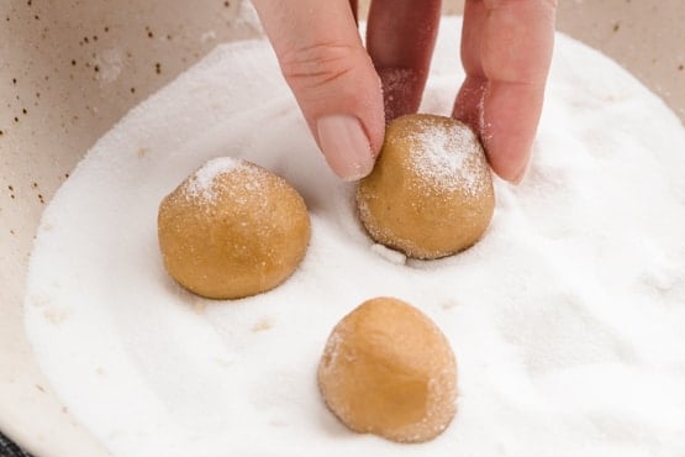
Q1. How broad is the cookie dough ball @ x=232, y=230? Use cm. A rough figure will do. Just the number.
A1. 3

